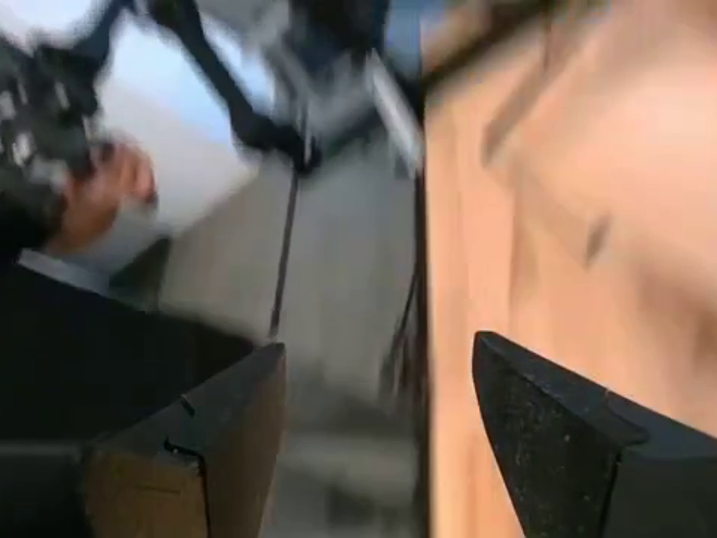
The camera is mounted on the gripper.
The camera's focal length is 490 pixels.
[INFO] farther from lens, the spot at pixel 187,274 or the spot at pixel 635,408: The spot at pixel 187,274.
[INFO] the spot at pixel 133,437 depth estimate: 60 mm.
[INFO] the spot at pixel 118,23 depth from viewpoint: 644 mm.
[INFO] distant one of the spot at pixel 100,214, the spot at pixel 248,301: The spot at pixel 248,301.
[INFO] distance from camera to the spot at pixel 265,392: 83 mm.
